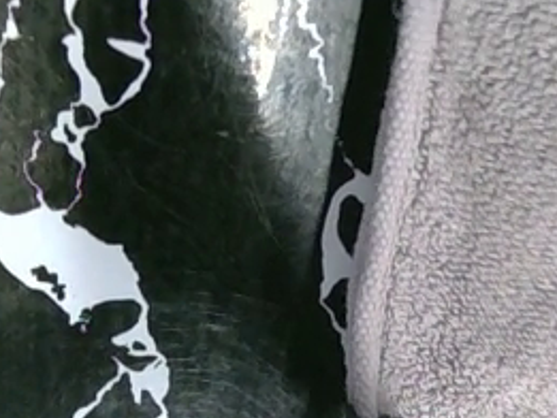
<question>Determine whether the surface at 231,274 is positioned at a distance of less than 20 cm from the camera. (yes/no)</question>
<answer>Yes</answer>
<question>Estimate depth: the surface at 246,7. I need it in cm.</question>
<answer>It's roughly 12.5 cm from the lens.</answer>
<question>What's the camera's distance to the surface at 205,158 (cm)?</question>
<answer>It's about 13.3 cm away.</answer>
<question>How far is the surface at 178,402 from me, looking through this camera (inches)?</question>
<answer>About 5.9 in from the camera.</answer>
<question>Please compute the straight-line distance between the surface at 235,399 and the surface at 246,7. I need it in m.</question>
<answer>About 0.069 m apart.</answer>
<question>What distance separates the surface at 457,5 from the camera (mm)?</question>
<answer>130 mm, roughly.</answer>
